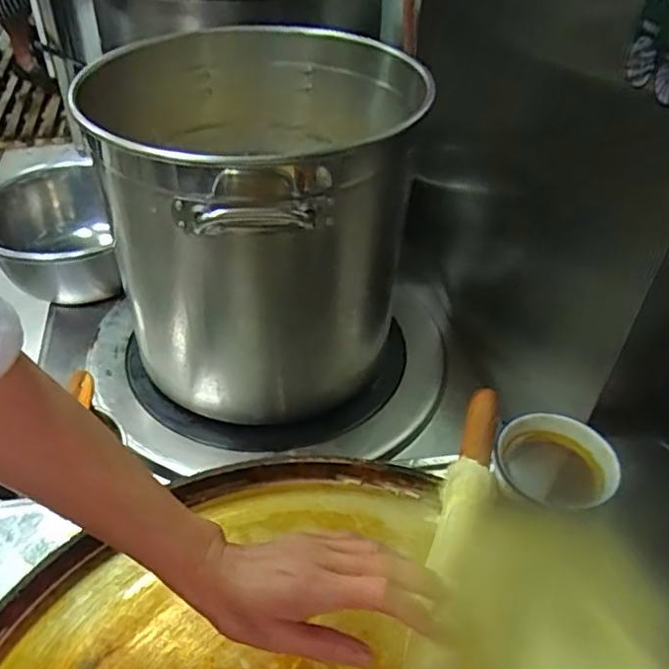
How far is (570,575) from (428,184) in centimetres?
86.8

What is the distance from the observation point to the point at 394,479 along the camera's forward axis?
566mm

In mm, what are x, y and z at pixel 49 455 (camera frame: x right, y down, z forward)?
(-165, 70, 354)

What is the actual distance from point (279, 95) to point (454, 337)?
17.90 inches

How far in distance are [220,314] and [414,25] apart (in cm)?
61.8

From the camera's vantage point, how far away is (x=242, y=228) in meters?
0.653

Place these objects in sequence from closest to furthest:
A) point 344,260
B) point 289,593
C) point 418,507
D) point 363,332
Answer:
point 289,593, point 418,507, point 344,260, point 363,332

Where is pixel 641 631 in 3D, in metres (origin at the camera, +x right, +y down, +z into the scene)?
(0.224, 0.217, 0.468)

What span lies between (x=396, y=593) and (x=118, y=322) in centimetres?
78.8

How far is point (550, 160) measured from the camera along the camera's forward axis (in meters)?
1.004

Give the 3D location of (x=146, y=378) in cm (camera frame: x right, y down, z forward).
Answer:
(-27.6, 6.5, 91.6)

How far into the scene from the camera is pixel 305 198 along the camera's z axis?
0.655m

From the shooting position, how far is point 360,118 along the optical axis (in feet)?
3.022

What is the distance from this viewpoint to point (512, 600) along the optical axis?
46.3 centimetres

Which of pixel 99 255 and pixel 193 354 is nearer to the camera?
pixel 193 354

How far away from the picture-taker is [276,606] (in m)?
0.354

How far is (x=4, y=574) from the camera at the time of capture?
1.764 feet

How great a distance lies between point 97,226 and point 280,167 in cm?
66.0

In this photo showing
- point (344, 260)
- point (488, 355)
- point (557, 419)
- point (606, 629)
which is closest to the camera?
point (606, 629)

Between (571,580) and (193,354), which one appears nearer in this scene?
(571,580)

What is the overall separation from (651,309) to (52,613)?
2.046 feet

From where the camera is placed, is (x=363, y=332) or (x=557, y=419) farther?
(x=363, y=332)

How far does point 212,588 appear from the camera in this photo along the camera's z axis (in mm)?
364
